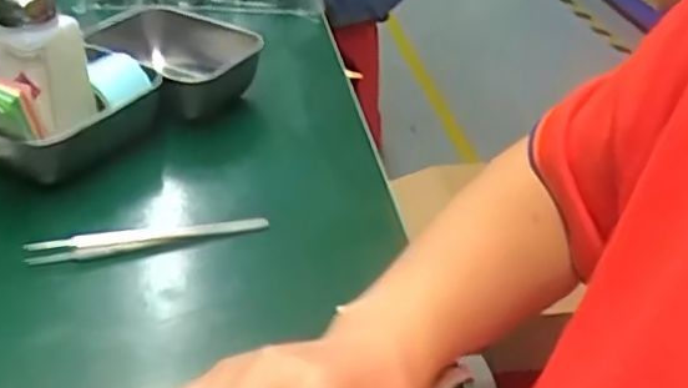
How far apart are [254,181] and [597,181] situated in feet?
0.832

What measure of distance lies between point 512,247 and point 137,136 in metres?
0.281

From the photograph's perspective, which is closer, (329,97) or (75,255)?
(75,255)

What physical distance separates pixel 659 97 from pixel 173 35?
44.2cm

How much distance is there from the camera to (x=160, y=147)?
1.840 ft

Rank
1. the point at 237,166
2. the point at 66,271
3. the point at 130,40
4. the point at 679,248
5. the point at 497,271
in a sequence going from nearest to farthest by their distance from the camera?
the point at 679,248 → the point at 497,271 → the point at 66,271 → the point at 237,166 → the point at 130,40

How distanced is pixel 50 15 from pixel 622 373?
38.3 centimetres

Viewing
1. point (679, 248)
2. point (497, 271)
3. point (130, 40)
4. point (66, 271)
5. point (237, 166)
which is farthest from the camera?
point (130, 40)

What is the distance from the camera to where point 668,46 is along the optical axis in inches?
12.73

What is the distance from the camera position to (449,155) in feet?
6.406

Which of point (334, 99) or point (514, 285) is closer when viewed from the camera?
point (514, 285)

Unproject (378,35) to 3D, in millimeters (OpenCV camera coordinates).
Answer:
(72, -355, 1729)

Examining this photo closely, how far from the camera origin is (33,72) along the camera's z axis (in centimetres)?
45.5

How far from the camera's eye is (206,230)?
0.476m

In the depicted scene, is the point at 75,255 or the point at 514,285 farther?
the point at 75,255

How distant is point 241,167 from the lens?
22.20 inches

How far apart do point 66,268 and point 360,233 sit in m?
0.189

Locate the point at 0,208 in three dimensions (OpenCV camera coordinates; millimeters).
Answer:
(-228, 10, 475)

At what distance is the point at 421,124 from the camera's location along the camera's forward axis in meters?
1.918

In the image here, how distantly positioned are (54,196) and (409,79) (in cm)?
142.8

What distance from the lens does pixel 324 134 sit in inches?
24.04

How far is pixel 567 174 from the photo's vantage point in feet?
1.322

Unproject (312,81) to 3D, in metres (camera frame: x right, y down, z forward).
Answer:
(-0.029, -0.098, 0.667)
